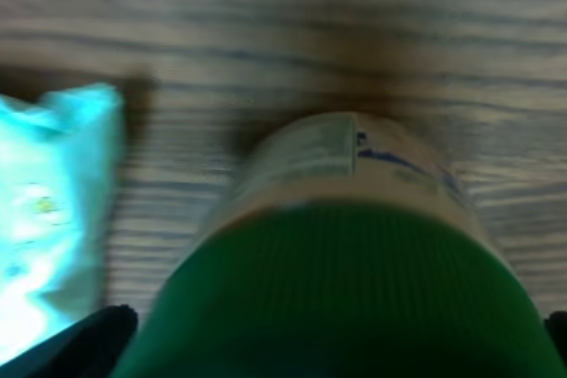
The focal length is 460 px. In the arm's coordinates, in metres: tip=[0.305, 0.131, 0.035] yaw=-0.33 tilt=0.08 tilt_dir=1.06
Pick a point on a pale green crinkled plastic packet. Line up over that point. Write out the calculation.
Pale green crinkled plastic packet: at (4, 163)
Where the gripper would land: (338, 231)
Gap right in the image ≈ -0.073 m
Gap up in the image ≈ 0.031 m
Image right, in the arm's axes = (cos(yaw), sin(yaw)) = (cos(-0.33), sin(-0.33)) = (0.946, -0.324)
Image up, in the arm's axes = (-sin(yaw), cos(yaw)) = (0.324, 0.946)
Move = gap right × image right + gap up × image up = -0.073 × (0.946, -0.324) + 0.031 × (0.324, 0.946) = (-0.059, 0.053) m
Target = tip + move = (0.305, 0.131) + (-0.059, 0.053) = (0.246, 0.184) m
Length of the move = √((-0.059)² + 0.053²) = 0.079 m
Already lined up (within 0.02 m)? 0.079 ≥ 0.02, so no
